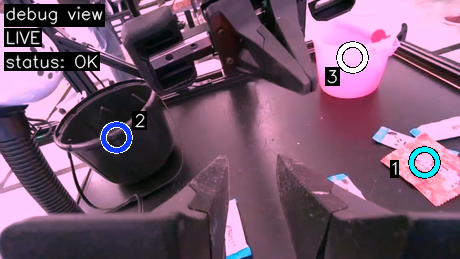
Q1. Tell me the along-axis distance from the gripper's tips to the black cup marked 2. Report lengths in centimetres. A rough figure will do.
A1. 21 centimeters.

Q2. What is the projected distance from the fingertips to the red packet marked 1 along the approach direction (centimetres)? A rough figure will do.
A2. 18 centimeters.

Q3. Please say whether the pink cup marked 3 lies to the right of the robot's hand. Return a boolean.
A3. True

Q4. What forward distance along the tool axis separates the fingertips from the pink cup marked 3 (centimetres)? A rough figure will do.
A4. 31 centimeters.

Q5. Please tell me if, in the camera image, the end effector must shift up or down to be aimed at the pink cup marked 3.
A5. Up.

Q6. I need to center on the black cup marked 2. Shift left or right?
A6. Left.

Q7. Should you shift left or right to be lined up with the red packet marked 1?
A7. Right.

